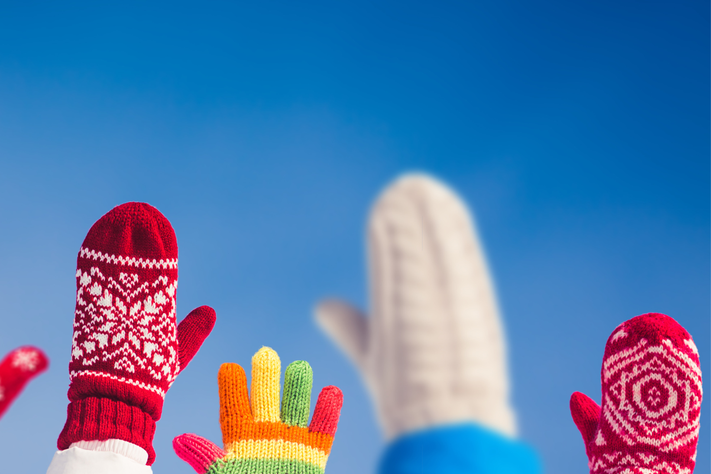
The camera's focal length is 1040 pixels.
From the point at [411, 200] to the red knitted mitten at [127, 328] it is 65 cm.
The image puts the ribbed knit cuff at [107, 424] at a depth of 109 cm.
Looking through the camera, the red knitted mitten at [127, 328] is about 119 cm away.
The camera is separated from the point at [411, 200] by 63 cm.
The distance between the lens and the point at [676, 406] is 125 cm.
